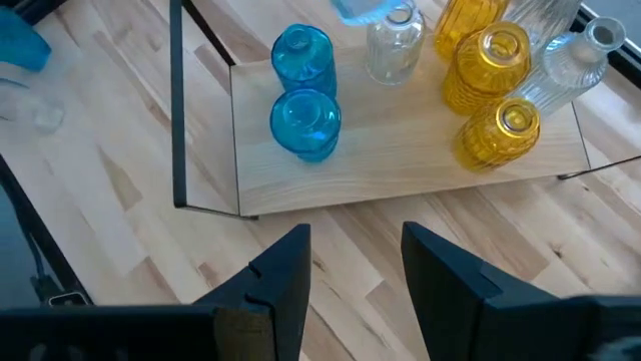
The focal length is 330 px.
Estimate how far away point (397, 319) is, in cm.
39.3
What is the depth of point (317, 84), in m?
0.337
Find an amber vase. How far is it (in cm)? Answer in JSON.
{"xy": [468, 15], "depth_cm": 33.0}
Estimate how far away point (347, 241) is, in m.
0.415
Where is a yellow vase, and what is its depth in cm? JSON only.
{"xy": [497, 135], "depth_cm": 29.1}
